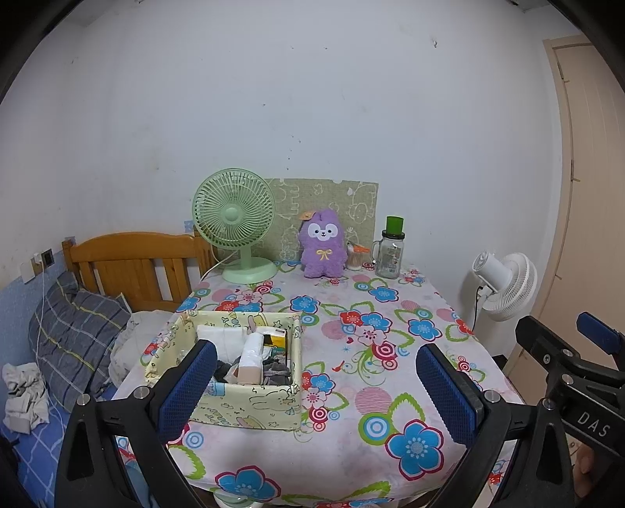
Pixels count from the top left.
For a vector drawn from the white floor fan at (x=511, y=279) to the green desk fan at (x=233, y=203) in image coordinates, does its horizontal component point right or left?
Left.
If this photo were printed on thin paper and held up to a light, would the white floor fan at (x=511, y=279) look to the right or left of the purple plush toy when seen from the back?
Left.
